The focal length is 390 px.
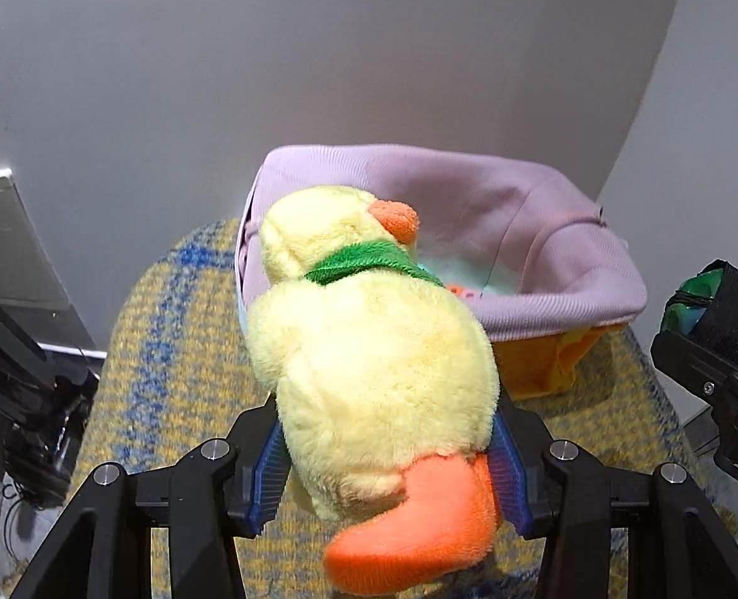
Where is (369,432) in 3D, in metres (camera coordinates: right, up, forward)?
(0.000, -0.030, 0.083)

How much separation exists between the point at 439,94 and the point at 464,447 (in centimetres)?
39.3

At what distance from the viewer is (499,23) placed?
305 millimetres

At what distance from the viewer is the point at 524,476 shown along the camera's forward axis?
0.071 m

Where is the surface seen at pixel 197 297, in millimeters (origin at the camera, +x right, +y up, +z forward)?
(-187, 0, 393)

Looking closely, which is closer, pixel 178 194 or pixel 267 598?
pixel 267 598

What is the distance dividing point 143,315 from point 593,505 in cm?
42.4

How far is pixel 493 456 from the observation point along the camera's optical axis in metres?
0.087

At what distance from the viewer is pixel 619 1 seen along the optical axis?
0.260 meters

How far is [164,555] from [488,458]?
28.0 centimetres

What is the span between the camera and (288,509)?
265mm

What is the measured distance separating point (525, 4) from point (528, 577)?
1.724 ft

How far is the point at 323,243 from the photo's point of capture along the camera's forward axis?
0.381ft

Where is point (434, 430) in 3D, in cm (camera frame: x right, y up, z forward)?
(1.5, -3.1, 8.5)

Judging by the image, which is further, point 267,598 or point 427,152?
point 427,152

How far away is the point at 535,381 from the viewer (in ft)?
1.021

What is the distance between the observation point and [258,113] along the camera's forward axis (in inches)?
15.42

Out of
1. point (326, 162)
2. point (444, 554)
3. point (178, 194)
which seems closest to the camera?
point (444, 554)

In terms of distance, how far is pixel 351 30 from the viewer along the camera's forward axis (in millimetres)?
331

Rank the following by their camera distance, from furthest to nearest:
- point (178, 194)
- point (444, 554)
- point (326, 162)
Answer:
point (178, 194)
point (326, 162)
point (444, 554)

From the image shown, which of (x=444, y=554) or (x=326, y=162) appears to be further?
(x=326, y=162)

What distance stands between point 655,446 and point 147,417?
495 millimetres

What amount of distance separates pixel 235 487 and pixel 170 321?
347 millimetres
